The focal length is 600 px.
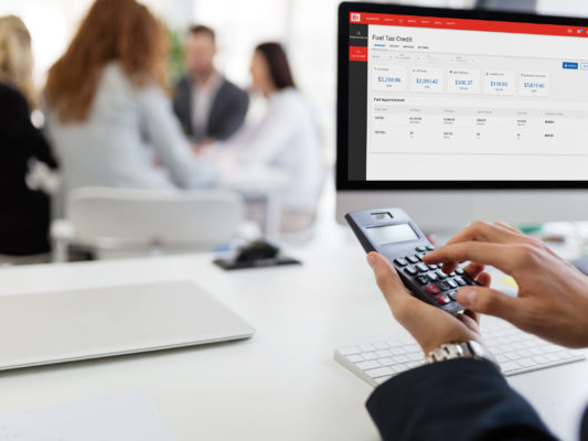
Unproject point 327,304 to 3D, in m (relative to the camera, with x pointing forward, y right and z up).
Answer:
(0.92, 0.05, -0.13)

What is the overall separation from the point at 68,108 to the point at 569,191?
5.35 feet

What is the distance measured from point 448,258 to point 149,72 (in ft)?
5.54

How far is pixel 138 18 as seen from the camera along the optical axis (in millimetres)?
2047

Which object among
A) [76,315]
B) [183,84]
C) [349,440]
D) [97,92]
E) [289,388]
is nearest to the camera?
[349,440]

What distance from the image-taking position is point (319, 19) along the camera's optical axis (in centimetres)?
547

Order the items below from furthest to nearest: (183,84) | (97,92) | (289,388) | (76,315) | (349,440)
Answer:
1. (183,84)
2. (97,92)
3. (76,315)
4. (289,388)
5. (349,440)

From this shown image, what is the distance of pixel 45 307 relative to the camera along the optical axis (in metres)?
0.81

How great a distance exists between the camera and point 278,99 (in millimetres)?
3016

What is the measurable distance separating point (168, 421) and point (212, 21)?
5.52 m

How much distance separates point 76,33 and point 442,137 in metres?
1.59

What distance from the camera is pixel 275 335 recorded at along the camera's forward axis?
30.8 inches

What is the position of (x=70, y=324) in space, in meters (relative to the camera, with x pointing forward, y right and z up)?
(0.74, -0.27, -0.13)

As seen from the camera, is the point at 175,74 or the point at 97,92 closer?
the point at 97,92

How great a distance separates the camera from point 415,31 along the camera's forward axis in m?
0.88

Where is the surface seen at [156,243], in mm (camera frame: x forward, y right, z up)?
(1823, -417, -68)

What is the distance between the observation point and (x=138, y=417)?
21.6 inches

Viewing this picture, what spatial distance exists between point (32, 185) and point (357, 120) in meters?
1.70

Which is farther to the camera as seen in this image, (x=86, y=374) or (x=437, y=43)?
(x=437, y=43)

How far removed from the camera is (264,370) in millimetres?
672

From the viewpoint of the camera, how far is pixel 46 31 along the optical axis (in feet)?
17.4

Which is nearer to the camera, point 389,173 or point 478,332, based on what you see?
point 478,332

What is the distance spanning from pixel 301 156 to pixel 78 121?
1248 mm
